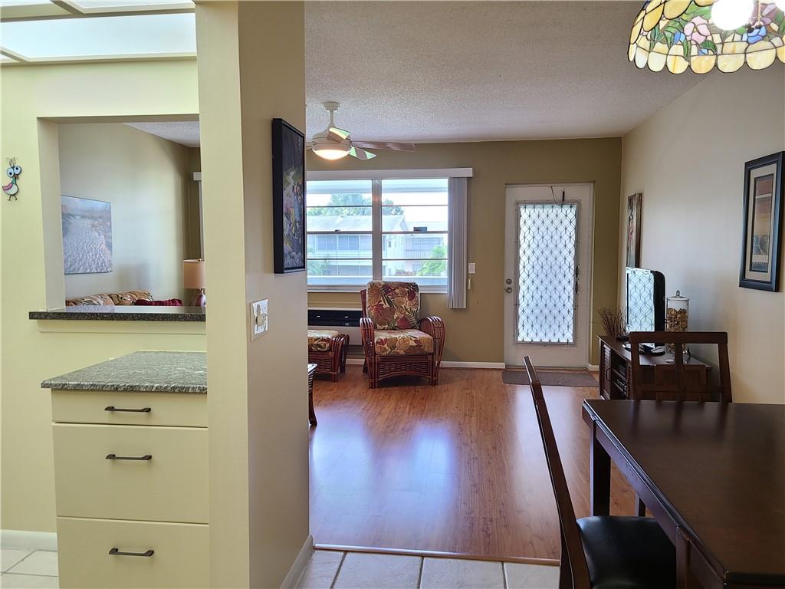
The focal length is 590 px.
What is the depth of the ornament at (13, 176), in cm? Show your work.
Edge pixels: (16, 160), (8, 199)
Actual span ≈ 16.9 cm
Span in the image = √((16 − 8)² + (199 − 160)²) = 40 px
Depth = focal length × actual span ÷ span in the image = 590 × 16.9 ÷ 40 = 249.3 cm
